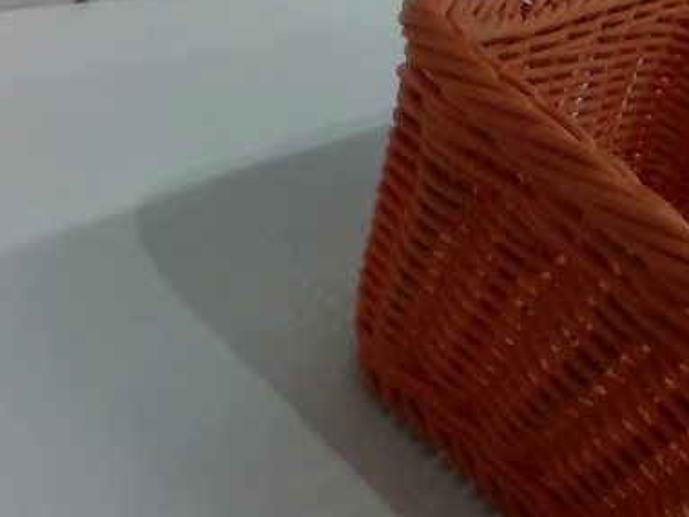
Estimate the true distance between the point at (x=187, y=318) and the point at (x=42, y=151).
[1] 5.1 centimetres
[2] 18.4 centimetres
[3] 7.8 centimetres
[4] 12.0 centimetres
3
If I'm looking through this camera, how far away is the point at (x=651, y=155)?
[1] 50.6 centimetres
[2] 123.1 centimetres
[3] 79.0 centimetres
1
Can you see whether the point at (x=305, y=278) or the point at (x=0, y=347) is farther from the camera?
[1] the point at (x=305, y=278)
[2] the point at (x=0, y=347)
1
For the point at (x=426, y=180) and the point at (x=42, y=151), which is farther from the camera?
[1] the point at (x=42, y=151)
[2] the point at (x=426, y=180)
1
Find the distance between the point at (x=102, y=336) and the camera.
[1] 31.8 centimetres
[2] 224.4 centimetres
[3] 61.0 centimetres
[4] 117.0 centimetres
1
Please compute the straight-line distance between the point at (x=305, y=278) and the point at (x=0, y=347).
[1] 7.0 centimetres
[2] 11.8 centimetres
2
